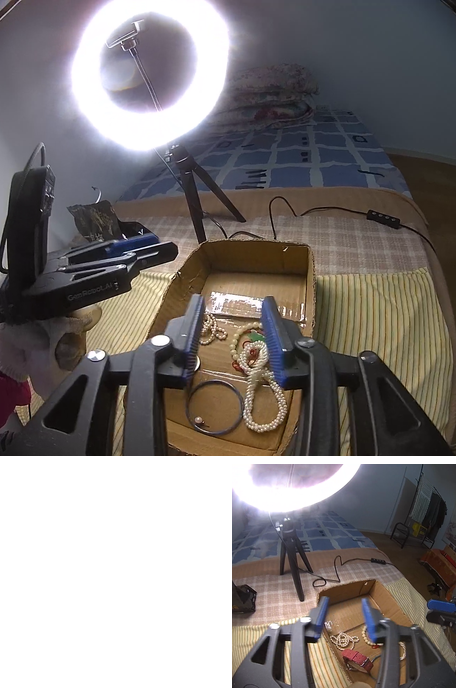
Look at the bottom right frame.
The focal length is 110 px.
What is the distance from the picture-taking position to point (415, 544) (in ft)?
6.758

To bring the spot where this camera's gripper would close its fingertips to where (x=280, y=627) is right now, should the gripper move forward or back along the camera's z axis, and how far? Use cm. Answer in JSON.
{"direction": "back", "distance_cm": 6.4}

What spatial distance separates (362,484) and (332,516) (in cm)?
84.1

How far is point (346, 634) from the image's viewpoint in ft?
0.700

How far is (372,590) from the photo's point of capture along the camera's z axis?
297 mm

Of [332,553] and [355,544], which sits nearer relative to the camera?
[332,553]

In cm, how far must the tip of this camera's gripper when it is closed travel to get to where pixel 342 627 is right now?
12.8

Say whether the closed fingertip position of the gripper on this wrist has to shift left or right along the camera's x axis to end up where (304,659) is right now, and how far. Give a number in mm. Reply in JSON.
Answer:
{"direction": "left", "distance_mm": 22}

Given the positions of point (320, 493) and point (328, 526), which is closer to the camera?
point (320, 493)

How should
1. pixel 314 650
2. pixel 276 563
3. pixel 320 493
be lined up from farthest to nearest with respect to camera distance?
pixel 276 563, pixel 314 650, pixel 320 493

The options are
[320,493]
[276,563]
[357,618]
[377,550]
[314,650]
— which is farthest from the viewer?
[377,550]

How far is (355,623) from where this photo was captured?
237 mm

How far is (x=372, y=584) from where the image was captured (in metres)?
0.290

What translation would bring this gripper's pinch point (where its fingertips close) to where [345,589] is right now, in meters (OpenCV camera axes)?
(0.004, 0.001, 0.124)

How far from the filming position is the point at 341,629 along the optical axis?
0.725ft

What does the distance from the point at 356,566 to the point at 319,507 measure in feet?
2.478

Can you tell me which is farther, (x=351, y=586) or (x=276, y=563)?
(x=276, y=563)

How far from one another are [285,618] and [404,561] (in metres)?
1.502

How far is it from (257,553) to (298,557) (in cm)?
23.3

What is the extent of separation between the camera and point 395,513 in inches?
65.70

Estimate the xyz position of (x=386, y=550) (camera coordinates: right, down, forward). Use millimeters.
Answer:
(613, -364, 1405)

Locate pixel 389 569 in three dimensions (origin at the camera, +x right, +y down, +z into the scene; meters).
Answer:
(0.198, -0.028, 0.439)

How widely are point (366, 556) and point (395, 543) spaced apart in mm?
1527

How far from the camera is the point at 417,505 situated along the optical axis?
3.868 ft

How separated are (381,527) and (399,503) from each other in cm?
67.6

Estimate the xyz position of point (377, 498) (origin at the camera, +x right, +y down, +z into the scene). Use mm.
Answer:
(564, -1286, 1355)

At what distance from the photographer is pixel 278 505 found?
13.2 centimetres
